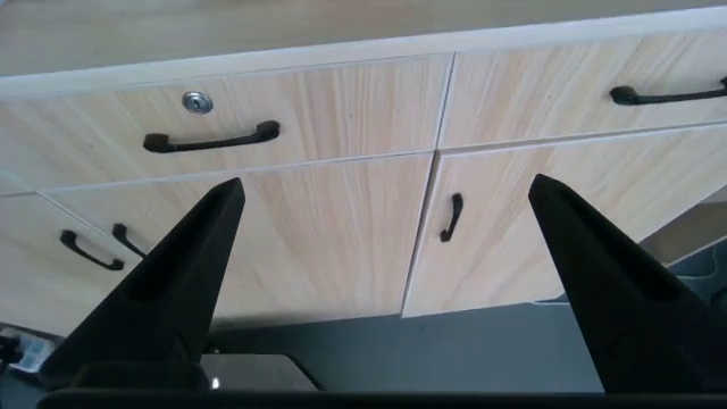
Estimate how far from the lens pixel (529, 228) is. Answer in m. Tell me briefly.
Along the camera's viewing axis, pixel (529, 228) is 0.608 m out.
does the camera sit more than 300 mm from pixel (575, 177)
Yep
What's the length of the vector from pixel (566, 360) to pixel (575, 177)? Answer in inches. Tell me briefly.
In the real scene, pixel (566, 360) and pixel (575, 177) are separated by 30.9 in, point to point.
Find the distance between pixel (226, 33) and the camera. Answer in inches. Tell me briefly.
Pixel (226, 33) has a depth from the camera of 10.9 in.
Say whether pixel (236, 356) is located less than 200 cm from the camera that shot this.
Yep
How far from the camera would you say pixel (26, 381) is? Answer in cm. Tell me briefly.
Measured from the camera, pixel (26, 381) is 94.9 cm away.
